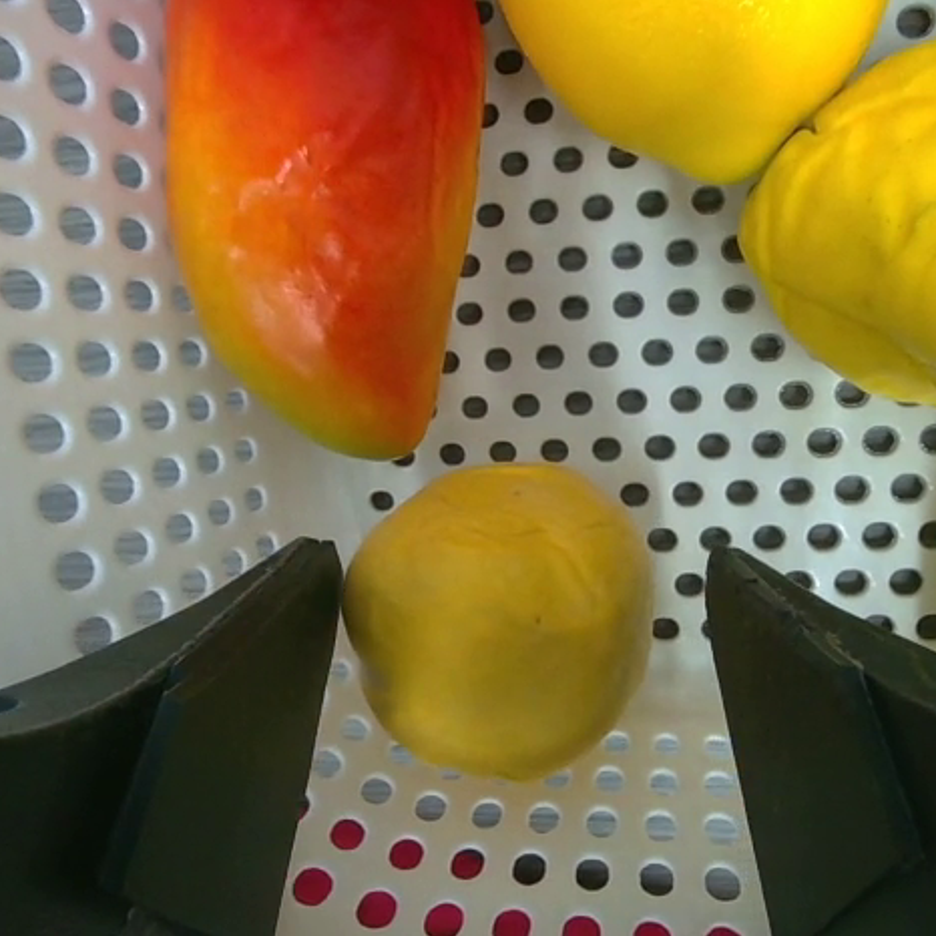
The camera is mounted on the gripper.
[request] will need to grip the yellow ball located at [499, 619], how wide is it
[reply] The yellow ball located at [499, 619]: about 2.2 inches.
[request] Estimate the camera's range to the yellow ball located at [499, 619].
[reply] 5.2 inches from the camera.
